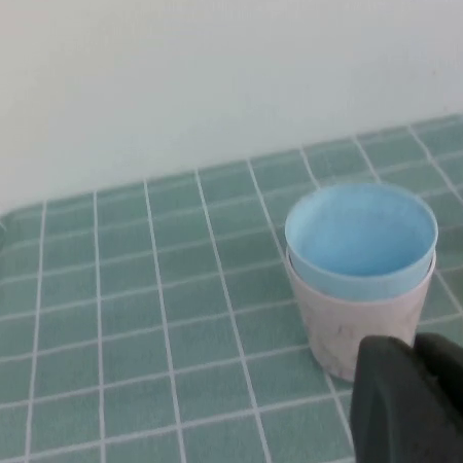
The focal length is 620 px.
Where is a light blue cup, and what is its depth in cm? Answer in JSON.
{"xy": [361, 239], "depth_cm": 38.5}
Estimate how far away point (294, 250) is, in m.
0.348
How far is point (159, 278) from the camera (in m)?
0.511
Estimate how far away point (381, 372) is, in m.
0.098
